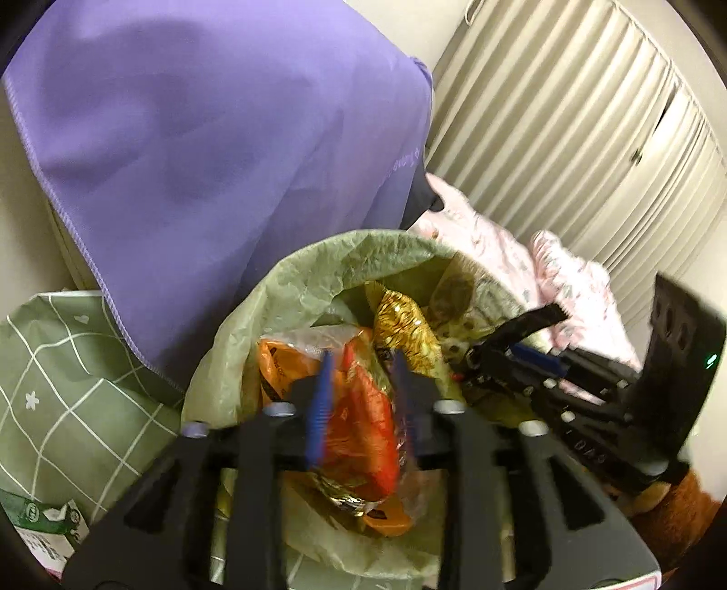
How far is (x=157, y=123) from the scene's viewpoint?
3.95 inches

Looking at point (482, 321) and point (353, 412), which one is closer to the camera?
point (353, 412)

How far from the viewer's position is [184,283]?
147 mm

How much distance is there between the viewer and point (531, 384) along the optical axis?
131 millimetres

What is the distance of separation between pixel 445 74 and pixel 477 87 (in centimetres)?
20.1

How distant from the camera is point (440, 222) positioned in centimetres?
92.7

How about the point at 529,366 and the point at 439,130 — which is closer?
the point at 529,366

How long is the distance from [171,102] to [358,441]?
0.20 metres

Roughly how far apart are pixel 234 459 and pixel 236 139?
0.552ft

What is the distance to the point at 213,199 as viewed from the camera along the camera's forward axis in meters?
0.14

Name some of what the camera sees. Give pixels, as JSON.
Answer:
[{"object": "green bin bag", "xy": [291, 291]}]

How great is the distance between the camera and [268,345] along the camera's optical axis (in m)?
0.12

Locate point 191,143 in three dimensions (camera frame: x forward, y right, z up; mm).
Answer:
(121, -99, 86)

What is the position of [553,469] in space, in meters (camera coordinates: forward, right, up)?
(0.053, 0.051, -0.048)

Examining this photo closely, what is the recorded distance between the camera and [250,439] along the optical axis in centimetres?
6.3

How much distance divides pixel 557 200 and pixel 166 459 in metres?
1.75

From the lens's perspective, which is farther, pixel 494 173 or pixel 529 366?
pixel 494 173

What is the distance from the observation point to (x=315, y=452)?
2.64 inches
